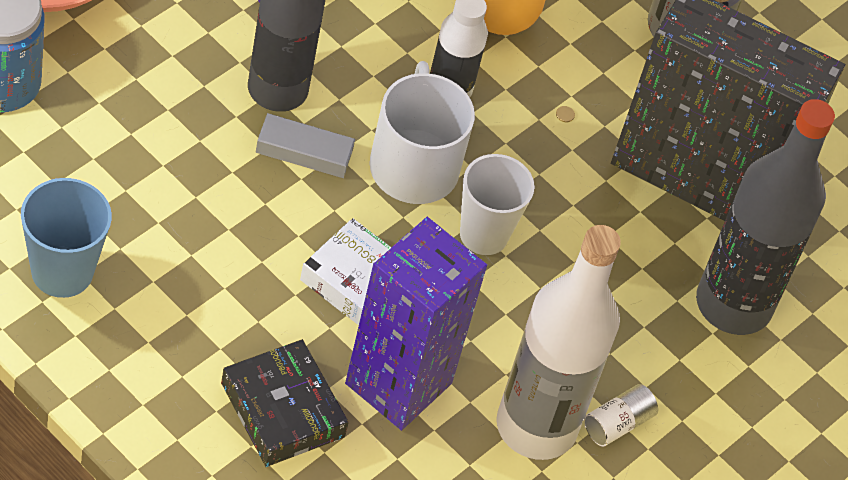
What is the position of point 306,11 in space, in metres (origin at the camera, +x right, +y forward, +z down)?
(-0.108, 2.569, -0.211)

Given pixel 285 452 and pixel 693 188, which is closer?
pixel 285 452

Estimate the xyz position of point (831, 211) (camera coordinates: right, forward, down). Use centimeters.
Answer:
(39.7, 271.6, -2.8)

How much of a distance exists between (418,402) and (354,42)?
0.431 m

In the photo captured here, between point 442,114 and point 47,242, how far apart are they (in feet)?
1.309

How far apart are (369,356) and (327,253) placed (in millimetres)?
144

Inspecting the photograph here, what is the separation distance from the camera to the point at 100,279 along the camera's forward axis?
2.551 meters

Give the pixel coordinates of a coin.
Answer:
(565, 114)

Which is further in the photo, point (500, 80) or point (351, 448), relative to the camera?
point (500, 80)

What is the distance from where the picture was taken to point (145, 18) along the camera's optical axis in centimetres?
272.6

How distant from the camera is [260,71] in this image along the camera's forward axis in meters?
2.648

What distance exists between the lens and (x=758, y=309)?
8.479ft

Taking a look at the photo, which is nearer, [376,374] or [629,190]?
[376,374]

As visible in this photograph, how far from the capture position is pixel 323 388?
2.487 m

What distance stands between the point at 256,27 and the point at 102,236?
0.924 feet

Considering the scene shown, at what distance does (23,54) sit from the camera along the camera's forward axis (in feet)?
8.429

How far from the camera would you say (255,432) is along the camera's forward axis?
2.460 meters

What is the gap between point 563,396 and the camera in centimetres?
242.0

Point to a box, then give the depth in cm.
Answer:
[716, 101], 256.8 cm
